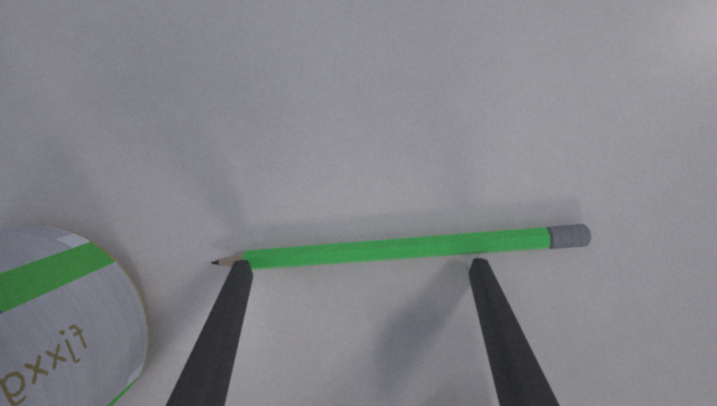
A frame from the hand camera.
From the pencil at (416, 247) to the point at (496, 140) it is 0.042 metres.
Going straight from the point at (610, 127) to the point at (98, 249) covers 0.171 metres.
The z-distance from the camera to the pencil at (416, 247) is 0.119 metres.
